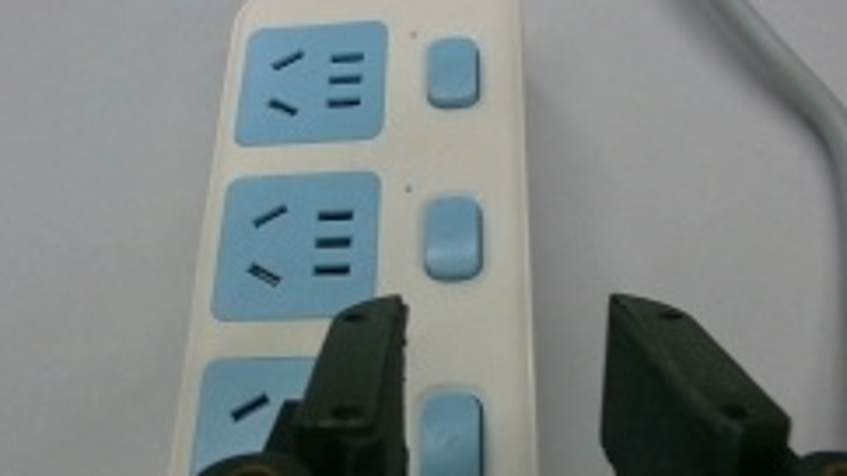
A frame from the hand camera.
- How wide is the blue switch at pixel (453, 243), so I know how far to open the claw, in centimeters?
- I'd say 1.1 cm.
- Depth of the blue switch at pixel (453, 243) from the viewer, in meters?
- Somewhere near 0.155 m.
